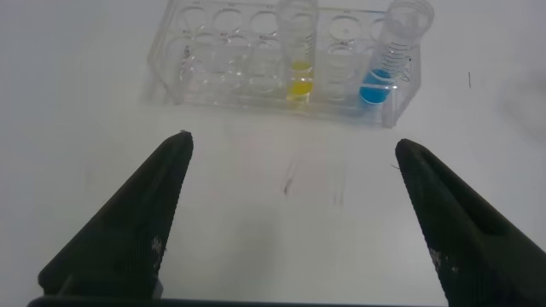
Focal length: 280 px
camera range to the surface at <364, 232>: 254 mm
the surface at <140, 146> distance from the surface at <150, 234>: 246 mm
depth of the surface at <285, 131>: 293 mm
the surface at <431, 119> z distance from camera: 288 mm
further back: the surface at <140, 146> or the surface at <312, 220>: the surface at <140, 146>
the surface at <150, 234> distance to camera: 83 mm
